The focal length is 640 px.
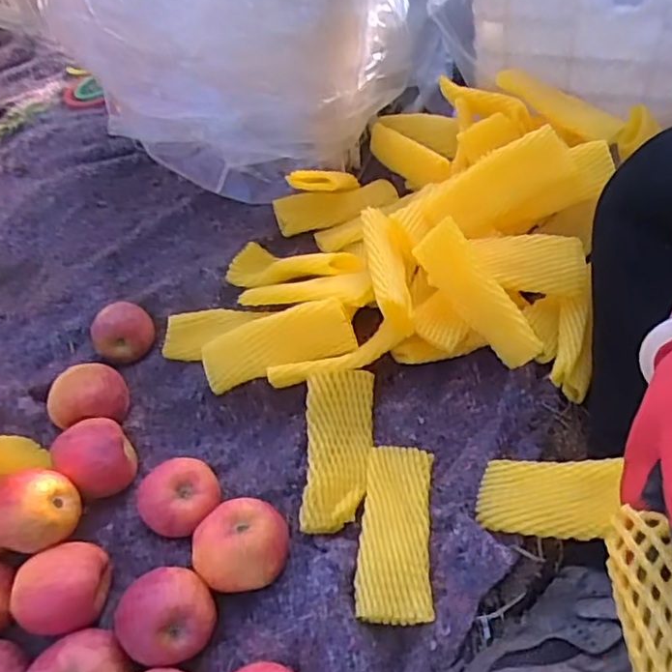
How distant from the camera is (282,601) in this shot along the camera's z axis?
57.0 cm

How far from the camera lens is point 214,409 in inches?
26.94

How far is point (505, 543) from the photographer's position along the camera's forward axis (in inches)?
21.11

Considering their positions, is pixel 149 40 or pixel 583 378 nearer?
pixel 583 378

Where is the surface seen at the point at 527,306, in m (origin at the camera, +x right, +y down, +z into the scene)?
(0.195, -0.029, 0.623)

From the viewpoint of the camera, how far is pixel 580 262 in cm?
60.5

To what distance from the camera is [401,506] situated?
1.850 feet

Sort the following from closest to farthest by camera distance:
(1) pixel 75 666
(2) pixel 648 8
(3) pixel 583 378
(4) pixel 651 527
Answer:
(4) pixel 651 527 → (1) pixel 75 666 → (3) pixel 583 378 → (2) pixel 648 8

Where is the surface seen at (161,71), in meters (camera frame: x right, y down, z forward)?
(-0.185, -0.288, 0.718)

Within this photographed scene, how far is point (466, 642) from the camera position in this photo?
0.508 m

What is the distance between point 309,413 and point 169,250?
321 millimetres

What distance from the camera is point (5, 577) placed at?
0.575m

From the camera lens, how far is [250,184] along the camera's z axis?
825 mm

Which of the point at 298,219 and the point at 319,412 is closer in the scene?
the point at 319,412

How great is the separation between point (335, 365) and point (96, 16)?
1.393ft

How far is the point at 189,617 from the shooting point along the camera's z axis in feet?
1.707

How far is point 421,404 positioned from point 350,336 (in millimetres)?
102

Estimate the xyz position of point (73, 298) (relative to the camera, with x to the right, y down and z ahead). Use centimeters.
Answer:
(-29.9, -4.5, 79.1)

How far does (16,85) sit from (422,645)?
3.519 feet

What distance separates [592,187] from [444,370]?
0.242 metres

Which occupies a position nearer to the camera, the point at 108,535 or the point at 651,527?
the point at 651,527

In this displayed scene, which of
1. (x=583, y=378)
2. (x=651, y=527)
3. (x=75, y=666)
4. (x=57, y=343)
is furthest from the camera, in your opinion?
(x=57, y=343)

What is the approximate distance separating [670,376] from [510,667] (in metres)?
0.250
